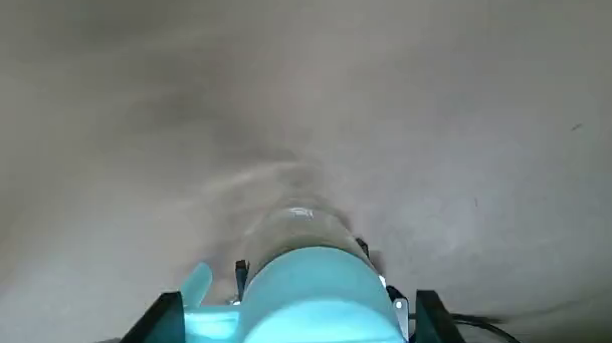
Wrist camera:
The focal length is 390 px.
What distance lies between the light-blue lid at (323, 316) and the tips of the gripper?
3.0 centimetres
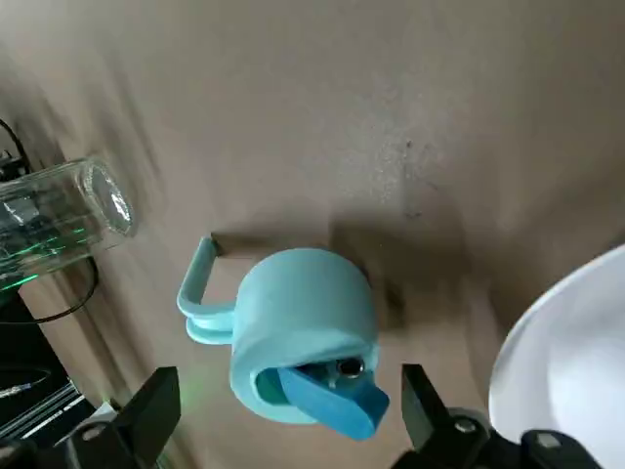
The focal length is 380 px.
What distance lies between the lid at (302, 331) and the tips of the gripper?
2.9 centimetres
